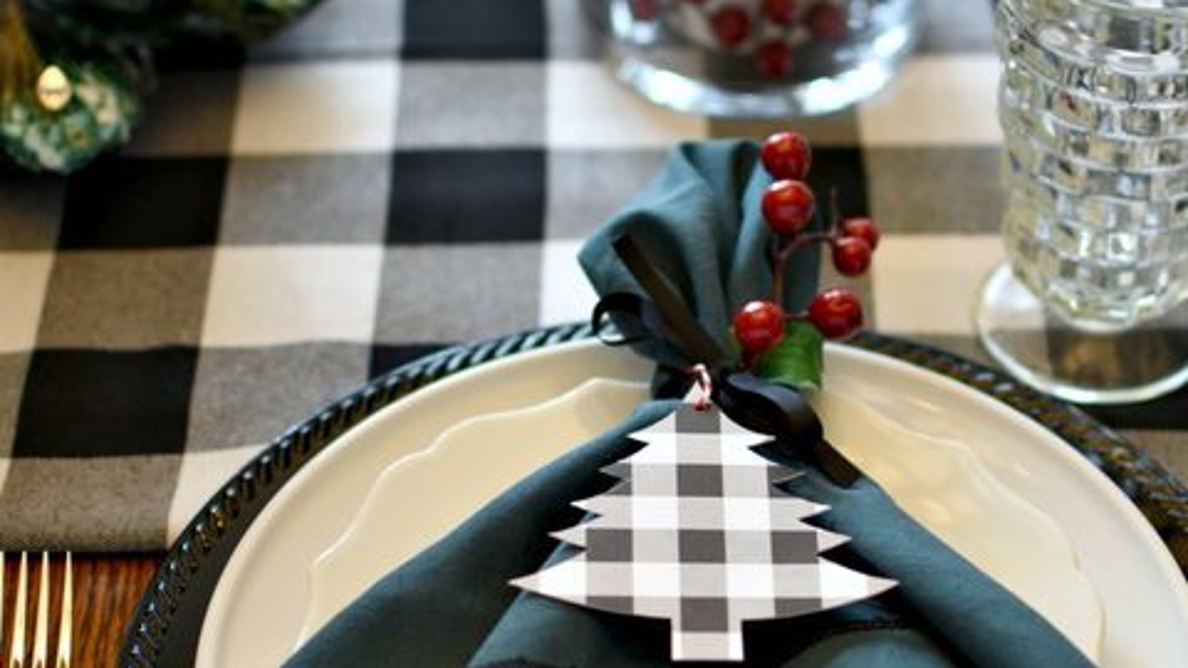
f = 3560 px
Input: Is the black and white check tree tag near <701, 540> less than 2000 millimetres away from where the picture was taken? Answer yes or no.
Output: yes
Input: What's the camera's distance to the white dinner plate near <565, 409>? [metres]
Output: About 1.037 metres from the camera.
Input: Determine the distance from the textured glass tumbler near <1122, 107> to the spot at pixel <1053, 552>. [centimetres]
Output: About 15.4 centimetres apart.
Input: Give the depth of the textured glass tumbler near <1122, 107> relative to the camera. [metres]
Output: About 1.066 metres from the camera.
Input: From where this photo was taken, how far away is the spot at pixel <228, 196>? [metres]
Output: Looks like 1.199 metres.
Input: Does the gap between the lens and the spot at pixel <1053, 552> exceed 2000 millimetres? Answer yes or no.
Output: no
